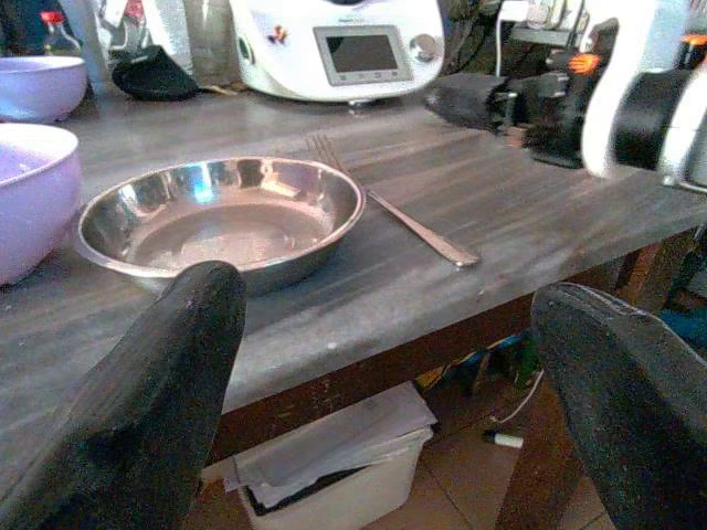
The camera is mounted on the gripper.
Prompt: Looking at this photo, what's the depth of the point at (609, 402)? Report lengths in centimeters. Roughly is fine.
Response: 7 cm

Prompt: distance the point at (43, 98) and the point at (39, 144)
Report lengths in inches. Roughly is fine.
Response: 12 in

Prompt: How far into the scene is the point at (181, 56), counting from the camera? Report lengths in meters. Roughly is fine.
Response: 0.67 m

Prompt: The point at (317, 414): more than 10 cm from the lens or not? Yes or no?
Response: yes

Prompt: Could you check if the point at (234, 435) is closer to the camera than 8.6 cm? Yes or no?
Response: no

